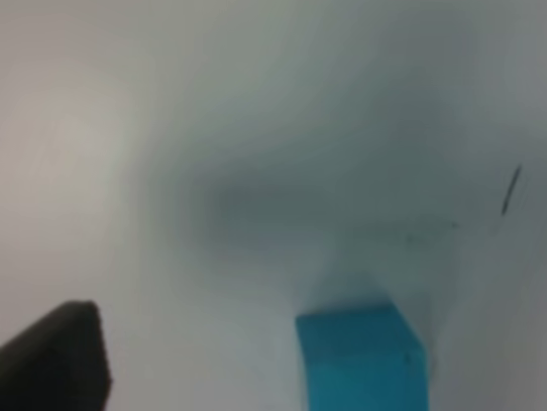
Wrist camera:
quick check: the sky-blue cube left or right of the tool tip
Answer: Looks like right.
If we only count the gripper's forward direction, how far is the sky-blue cube from the fingertips?
Answer: Still 2.4 in.
How far vertically does the sky-blue cube sit from the gripper's forward line, in the gripper's own frame?
Answer: Moving 2.3 in down aligns it.
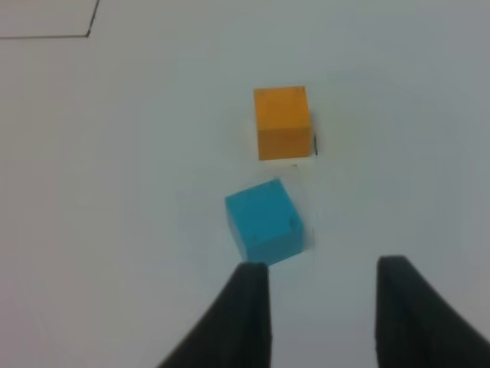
quick check: the sky-blue cube at pixel <264, 221> left or right of the tool tip
Answer: Looks like left.
If we only count the gripper's forward direction, how far is the yellow cube at pixel <283, 121> from the fingertips?
Answer: Still 11.6 in.
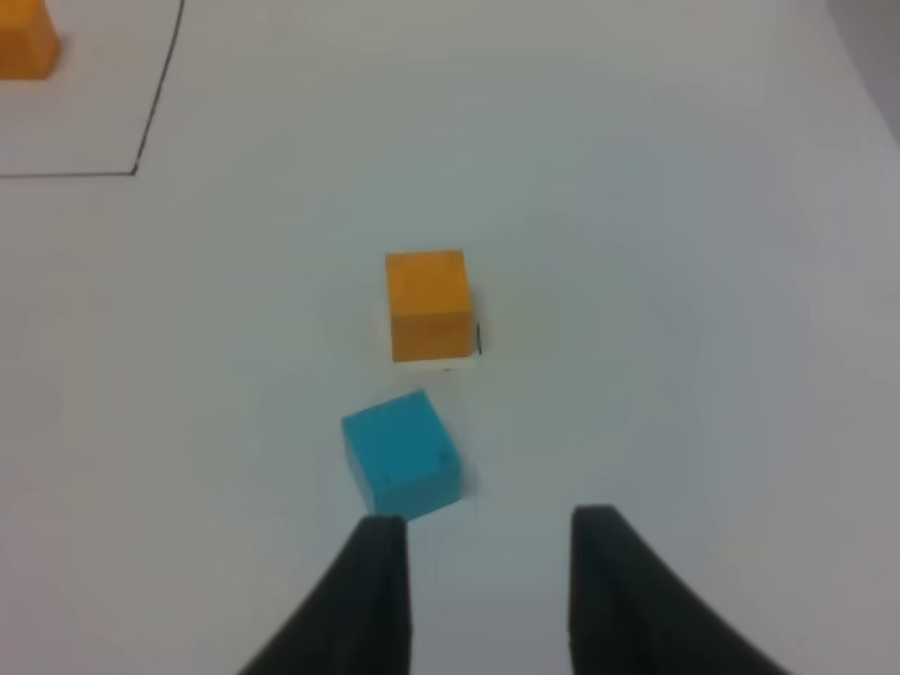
quick check: the sky-blue cube left or right of the tool tip
Answer: Looks like left.
If we only count the gripper's forward direction, how far is the sky-blue cube from the fingertips?
Answer: Still 8.7 in.
